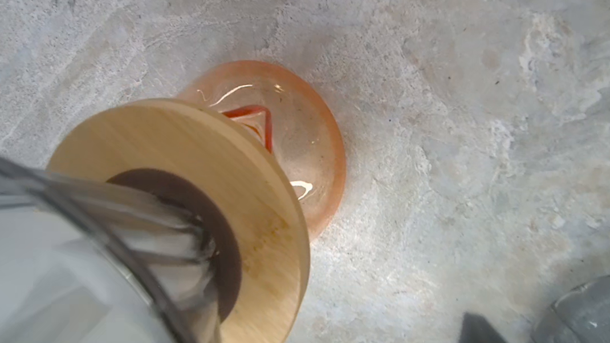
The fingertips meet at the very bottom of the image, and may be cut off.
What forward advance puts the fingertips level with the orange carafe at (314, 141)? Report lengths in inches. A rough figure will do.
5

Per the end effector's camera, does it need to go up or down to point at the wooden collar at (181, 141)?
up

Looking down the gripper's axis, how far ahead of the tips is the wooden collar at (181, 141)? Report lengths in inches. A rough figure will do.
2

In which direction and by how much should the end effector translate sideways to align with the wooden collar at (181, 141)? Report lengths in inches. A rough figure will do.
2 to the left

